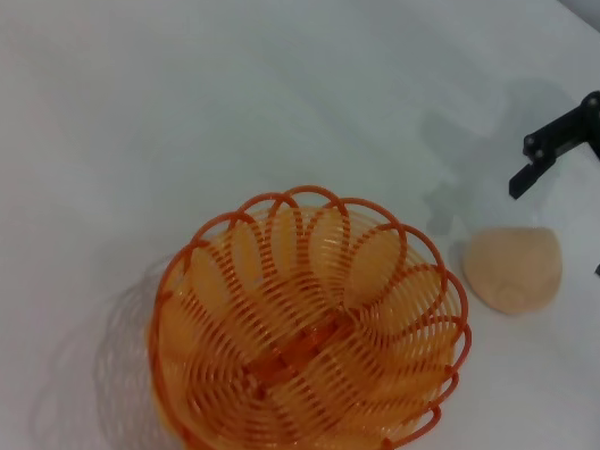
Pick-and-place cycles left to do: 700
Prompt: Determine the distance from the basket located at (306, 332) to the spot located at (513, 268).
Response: 6.1 in

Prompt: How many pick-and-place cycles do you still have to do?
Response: 700 cycles

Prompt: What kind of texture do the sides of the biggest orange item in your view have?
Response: Woven, with thin strands

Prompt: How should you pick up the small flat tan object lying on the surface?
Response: Grip it gently by its edges

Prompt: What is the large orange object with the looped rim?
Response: A basket

